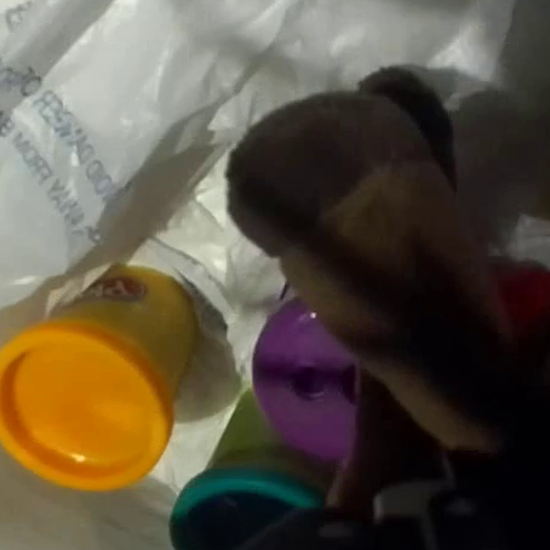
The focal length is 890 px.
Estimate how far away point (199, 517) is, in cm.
25.1
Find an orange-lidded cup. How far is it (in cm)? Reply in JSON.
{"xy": [81, 383], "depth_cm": 23.4}
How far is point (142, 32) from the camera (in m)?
0.195
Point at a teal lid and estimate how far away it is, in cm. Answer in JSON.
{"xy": [238, 498], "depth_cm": 24.4}
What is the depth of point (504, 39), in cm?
20.7
